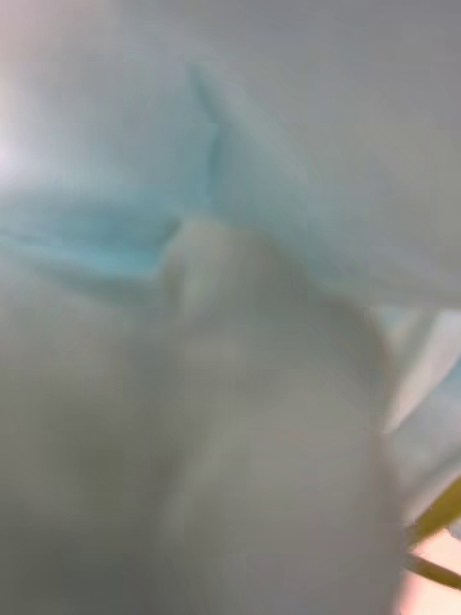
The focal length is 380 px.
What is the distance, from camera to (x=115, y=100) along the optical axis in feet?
0.343

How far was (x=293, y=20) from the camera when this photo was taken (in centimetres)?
14.1

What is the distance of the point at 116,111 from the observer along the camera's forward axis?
0.346ft

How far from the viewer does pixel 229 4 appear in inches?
5.58
